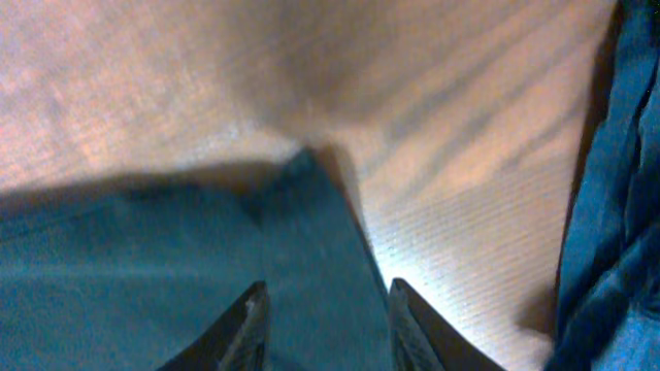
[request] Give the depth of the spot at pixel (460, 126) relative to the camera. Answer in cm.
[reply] 14.7 cm
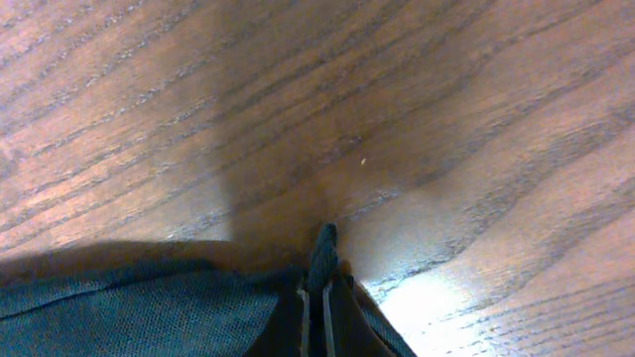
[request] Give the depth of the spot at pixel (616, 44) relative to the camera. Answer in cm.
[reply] 7.7 cm
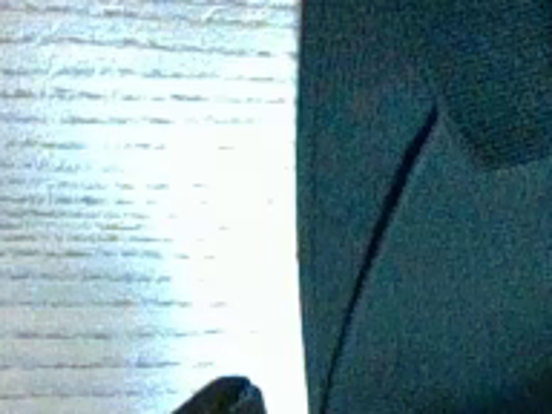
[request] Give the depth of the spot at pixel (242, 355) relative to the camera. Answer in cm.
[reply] 20.0 cm
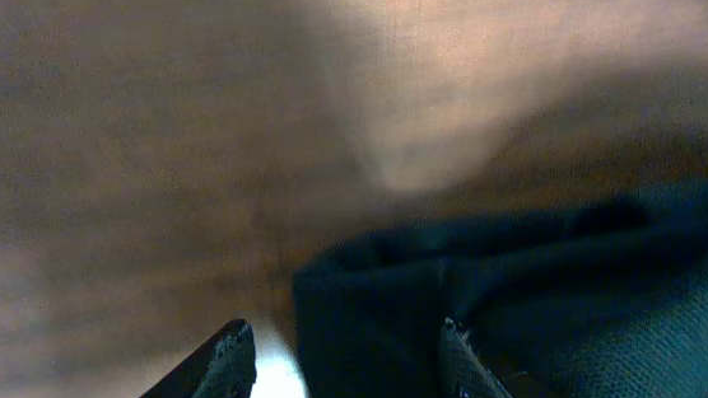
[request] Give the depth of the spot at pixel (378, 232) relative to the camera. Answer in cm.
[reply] 11.0 cm
